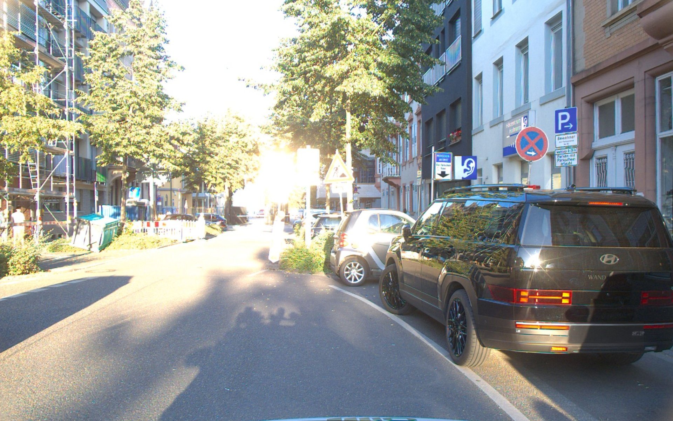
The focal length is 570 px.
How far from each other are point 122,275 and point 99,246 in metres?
10.1

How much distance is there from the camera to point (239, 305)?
898cm

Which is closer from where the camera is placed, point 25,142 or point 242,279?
point 242,279

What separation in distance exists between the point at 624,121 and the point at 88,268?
14.4 m

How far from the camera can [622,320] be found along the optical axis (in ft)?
15.3

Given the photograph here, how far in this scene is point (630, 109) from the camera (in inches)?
471

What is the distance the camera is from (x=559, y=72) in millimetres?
15503

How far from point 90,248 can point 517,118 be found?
16.9 meters

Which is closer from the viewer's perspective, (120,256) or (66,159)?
(120,256)

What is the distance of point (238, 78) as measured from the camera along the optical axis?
56.3 feet

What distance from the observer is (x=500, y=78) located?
19.8 meters

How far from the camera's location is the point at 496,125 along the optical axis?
19.4 metres

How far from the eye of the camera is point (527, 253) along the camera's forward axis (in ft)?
15.5

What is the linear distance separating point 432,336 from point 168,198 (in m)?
61.8

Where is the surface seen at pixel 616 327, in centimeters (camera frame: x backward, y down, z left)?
(-477, 97, -231)

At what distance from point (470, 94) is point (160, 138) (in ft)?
41.8

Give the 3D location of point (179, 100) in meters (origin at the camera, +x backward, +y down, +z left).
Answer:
(-25.14, -4.52, 7.22)

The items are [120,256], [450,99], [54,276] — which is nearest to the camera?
[54,276]

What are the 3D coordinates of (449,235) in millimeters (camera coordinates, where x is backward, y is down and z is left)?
(-6364, 306, -1209)

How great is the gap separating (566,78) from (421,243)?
9.26m

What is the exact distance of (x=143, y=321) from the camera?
25.0ft

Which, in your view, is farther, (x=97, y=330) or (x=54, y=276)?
(x=54, y=276)

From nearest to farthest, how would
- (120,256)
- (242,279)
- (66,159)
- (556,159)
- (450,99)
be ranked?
1. (556,159)
2. (242,279)
3. (120,256)
4. (450,99)
5. (66,159)
